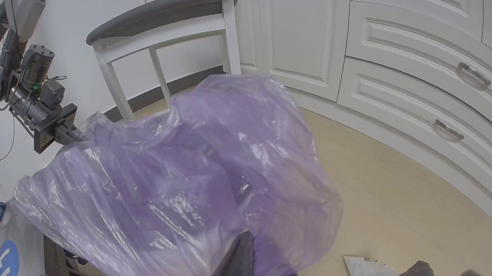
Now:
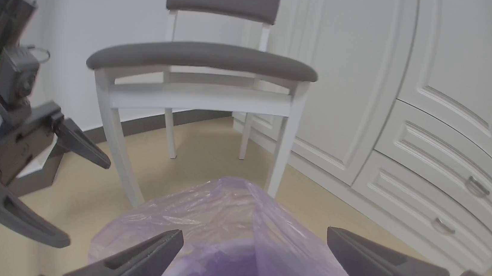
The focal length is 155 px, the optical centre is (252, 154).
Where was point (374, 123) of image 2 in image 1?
[338, 30]
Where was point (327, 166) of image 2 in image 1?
[310, 87]
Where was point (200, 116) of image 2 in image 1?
[197, 80]
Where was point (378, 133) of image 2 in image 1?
[345, 39]
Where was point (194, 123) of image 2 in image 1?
[192, 87]
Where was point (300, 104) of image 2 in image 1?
[230, 17]
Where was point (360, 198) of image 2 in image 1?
[348, 112]
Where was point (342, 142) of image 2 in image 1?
[315, 59]
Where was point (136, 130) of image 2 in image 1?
[142, 105]
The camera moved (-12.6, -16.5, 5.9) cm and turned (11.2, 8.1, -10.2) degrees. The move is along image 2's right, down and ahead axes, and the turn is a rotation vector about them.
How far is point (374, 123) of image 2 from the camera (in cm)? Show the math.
In image 1: (338, 30)
Lens distortion: too large to triangulate
Estimated depth: about 43.1 cm
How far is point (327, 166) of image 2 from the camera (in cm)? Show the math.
In image 1: (310, 87)
Lens distortion: too large to triangulate
Estimated depth: about 60.8 cm
